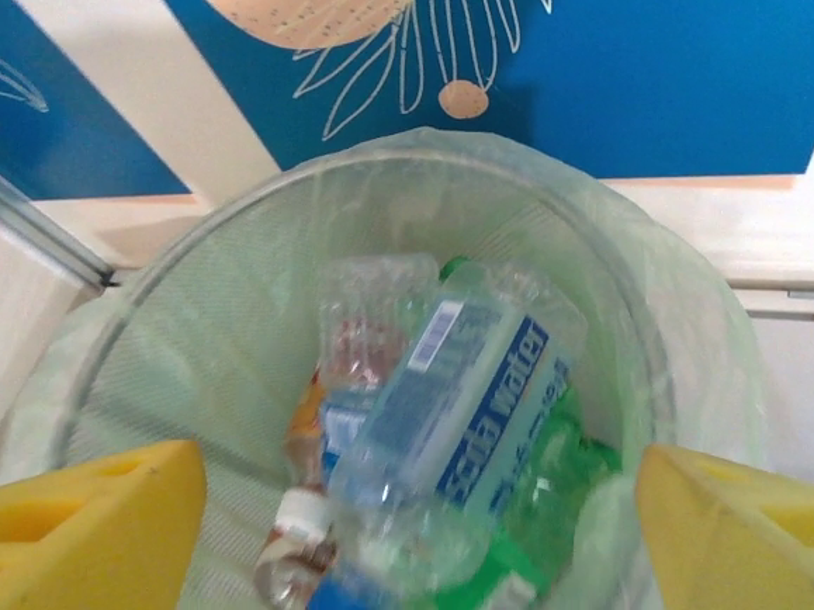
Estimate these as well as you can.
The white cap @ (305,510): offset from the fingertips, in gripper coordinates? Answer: 6.0 centimeters to the left / 17.4 centimeters down / 13.7 centimeters forward.
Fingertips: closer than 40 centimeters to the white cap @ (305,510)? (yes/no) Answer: Yes.
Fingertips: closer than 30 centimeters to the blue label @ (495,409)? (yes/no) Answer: Yes.
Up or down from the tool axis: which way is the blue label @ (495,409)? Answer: Down.
